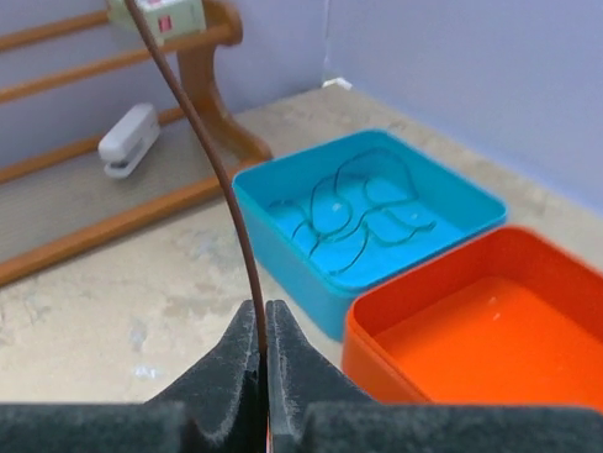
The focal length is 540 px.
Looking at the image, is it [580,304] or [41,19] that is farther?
[41,19]

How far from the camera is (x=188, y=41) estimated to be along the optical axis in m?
0.50

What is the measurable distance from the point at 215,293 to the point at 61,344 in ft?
0.43

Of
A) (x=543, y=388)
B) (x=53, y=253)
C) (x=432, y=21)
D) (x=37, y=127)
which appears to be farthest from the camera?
(x=432, y=21)

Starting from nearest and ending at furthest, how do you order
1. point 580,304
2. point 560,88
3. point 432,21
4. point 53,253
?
1. point 580,304
2. point 53,253
3. point 560,88
4. point 432,21

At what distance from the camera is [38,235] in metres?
0.51

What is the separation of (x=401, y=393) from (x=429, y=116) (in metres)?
0.46

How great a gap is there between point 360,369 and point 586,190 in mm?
348

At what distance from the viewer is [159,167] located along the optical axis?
0.61 meters

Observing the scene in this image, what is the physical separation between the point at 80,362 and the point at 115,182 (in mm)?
248

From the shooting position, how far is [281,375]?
3.50 inches

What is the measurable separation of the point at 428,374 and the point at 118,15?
0.45 metres

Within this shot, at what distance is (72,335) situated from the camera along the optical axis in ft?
1.36

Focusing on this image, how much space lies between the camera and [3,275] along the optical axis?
45.3 cm

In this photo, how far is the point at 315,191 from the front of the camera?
1.872ft

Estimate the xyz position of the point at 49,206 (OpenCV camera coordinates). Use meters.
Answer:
(-0.266, -0.021, 0.549)

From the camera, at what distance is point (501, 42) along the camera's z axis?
0.59 meters

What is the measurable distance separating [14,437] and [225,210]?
0.53 metres

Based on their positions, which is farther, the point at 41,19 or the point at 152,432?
the point at 41,19

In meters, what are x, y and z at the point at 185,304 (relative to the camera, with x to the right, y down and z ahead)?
(-0.099, 0.066, 0.445)

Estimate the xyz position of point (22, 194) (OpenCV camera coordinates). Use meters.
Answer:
(-0.305, -0.035, 0.567)

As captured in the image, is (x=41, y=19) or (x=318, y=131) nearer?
(x=41, y=19)

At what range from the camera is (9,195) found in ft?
1.85
